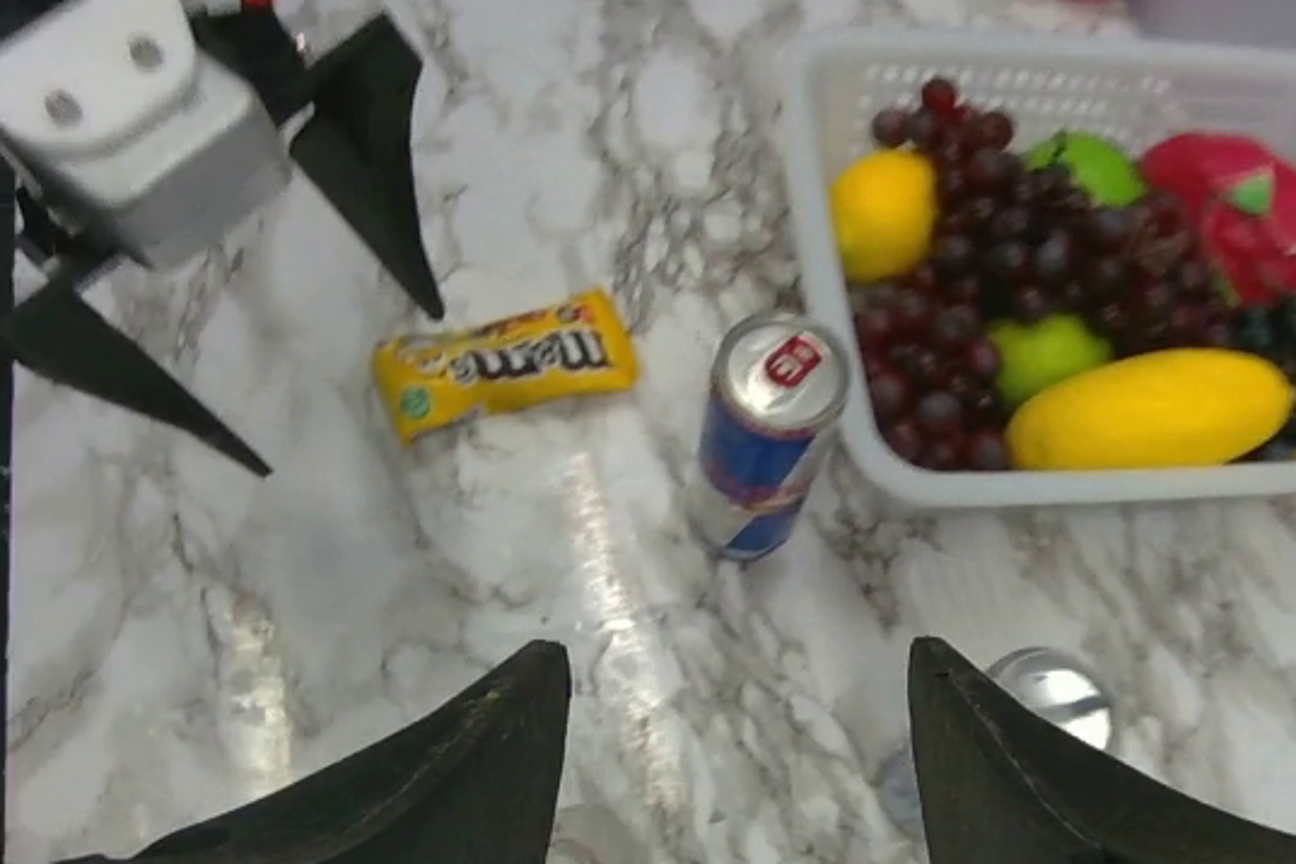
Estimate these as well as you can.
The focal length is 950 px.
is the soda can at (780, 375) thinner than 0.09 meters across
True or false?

true

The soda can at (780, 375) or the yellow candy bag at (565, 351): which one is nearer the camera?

the soda can

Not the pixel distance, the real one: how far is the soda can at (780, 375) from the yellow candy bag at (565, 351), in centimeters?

roughly 16.0 centimeters

